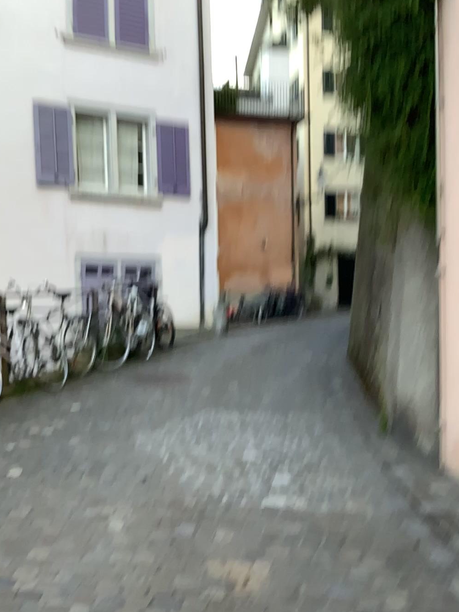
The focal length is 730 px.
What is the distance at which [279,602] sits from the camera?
2.83 meters

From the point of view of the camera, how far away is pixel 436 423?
14.8ft

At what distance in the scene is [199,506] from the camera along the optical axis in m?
3.92

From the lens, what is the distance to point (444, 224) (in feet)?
14.1

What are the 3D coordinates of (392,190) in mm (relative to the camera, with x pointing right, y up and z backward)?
(1048, 742, -4818)

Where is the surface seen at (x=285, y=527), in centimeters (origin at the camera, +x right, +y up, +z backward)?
(28, -111, -365)

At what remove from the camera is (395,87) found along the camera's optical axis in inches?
189

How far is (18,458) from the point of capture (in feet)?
15.7

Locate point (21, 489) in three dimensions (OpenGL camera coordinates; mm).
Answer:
(-1198, -1054, -4142)

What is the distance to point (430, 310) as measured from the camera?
186 inches

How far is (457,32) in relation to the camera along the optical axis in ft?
13.9

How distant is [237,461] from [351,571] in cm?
168

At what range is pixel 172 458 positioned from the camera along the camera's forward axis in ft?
15.8
